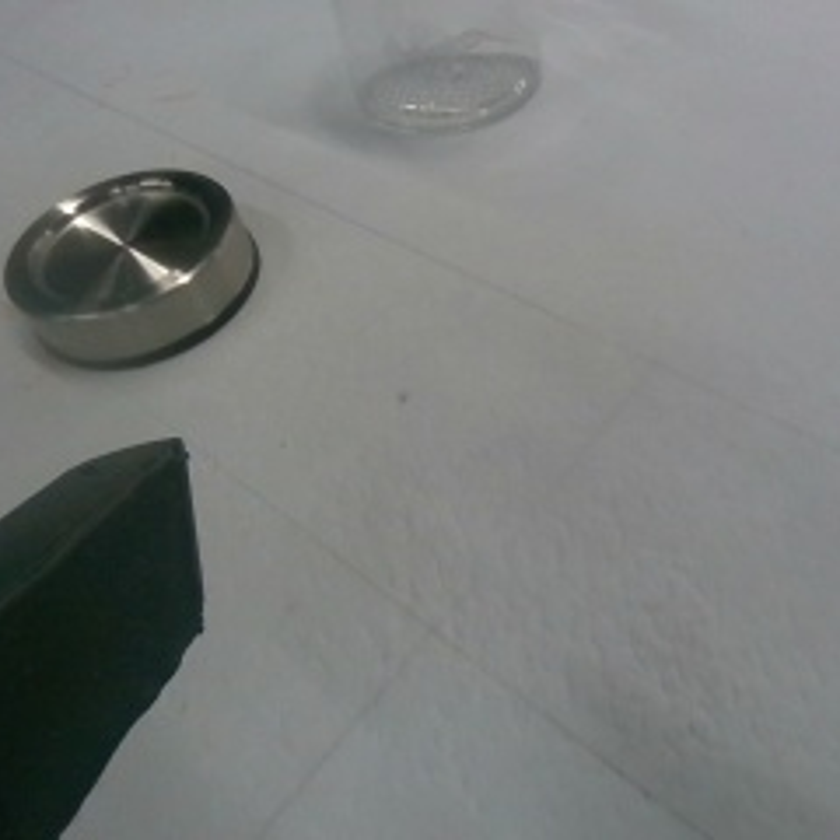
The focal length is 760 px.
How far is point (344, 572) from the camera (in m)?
0.178
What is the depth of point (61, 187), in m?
0.288
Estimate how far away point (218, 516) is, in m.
0.191
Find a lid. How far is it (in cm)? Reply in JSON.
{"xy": [131, 264], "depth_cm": 22.8}
